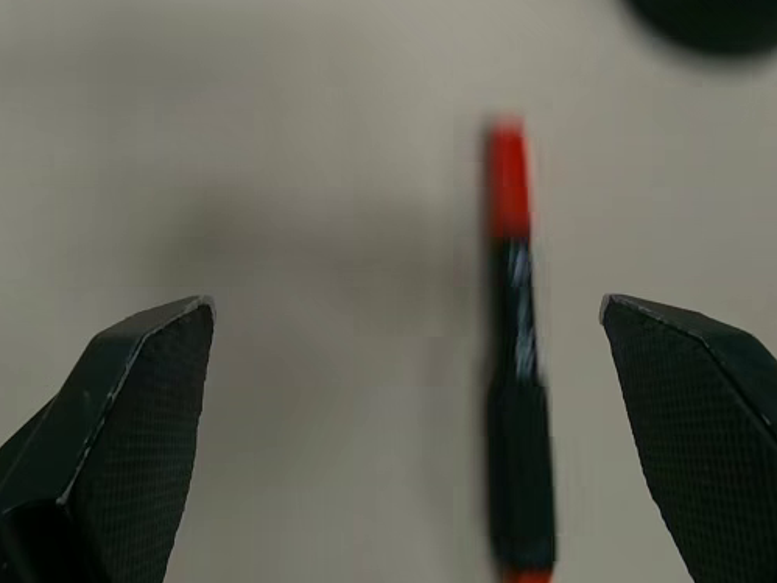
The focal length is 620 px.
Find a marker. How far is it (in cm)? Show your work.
Pixel: (511, 354)
Edge pixels: (486, 380), (542, 377)
Size in pixels = sqrt((542 - 486)^2 + (380 - 377)^2) = 56 px
Real size ≈ 1.3 cm
Depth = focal length * real size / size in pixels = 620 * 1.3 / 56 = 14.4 cm
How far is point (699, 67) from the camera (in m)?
0.186
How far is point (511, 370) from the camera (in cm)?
14.7
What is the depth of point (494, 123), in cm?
17.2
